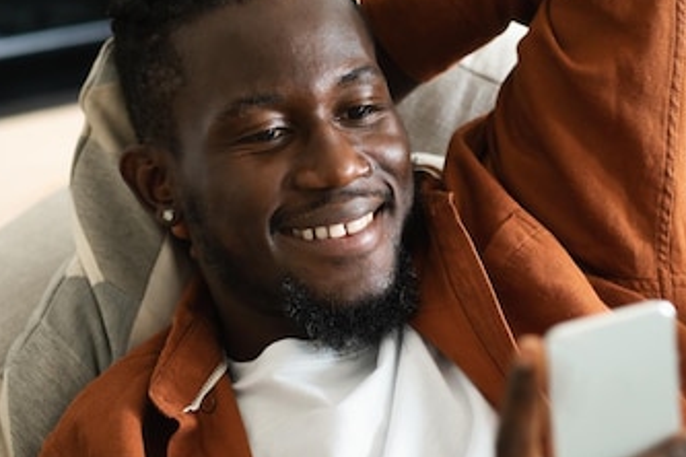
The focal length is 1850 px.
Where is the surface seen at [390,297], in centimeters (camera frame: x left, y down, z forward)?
(-4, 5, 144)

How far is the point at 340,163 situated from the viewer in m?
1.42

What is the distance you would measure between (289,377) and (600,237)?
0.27 meters

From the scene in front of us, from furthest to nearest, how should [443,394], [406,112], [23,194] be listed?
[23,194] → [406,112] → [443,394]

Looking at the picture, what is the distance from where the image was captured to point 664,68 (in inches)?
57.8

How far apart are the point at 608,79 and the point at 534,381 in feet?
2.02

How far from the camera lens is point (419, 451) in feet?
4.53

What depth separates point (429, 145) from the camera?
5.67 ft

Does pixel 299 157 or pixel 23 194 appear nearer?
pixel 299 157

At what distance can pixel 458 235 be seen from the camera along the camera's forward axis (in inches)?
57.4

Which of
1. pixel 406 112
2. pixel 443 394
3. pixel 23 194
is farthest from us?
pixel 23 194

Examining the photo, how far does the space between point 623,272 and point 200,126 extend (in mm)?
356

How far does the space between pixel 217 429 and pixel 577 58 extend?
1.35 feet

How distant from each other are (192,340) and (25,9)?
1588 millimetres

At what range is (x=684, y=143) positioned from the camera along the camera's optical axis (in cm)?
147

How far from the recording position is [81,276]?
1.58 meters

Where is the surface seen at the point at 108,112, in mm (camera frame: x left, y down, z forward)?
(201, -100, 1601)

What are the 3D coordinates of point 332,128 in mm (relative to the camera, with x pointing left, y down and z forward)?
(8, -77, 1441)

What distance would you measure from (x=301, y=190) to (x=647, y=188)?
0.28m

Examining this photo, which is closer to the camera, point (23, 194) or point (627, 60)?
point (627, 60)

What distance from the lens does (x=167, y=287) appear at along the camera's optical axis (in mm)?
1589

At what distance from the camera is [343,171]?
55.7 inches
